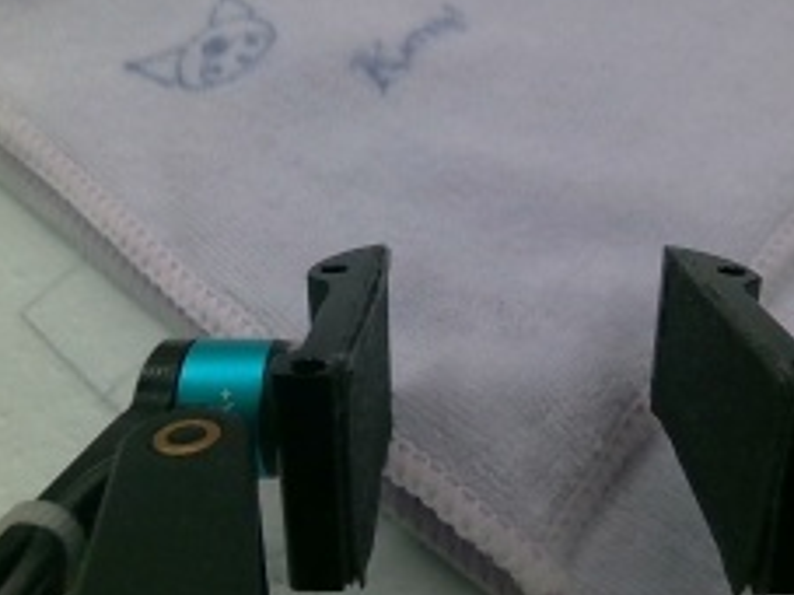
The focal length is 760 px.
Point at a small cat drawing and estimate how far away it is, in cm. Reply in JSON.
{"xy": [222, 54], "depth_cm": 15.9}
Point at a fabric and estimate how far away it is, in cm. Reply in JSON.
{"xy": [526, 68], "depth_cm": 15.6}
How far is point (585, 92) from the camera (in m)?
0.152
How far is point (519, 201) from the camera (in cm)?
13.9
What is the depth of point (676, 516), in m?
0.111
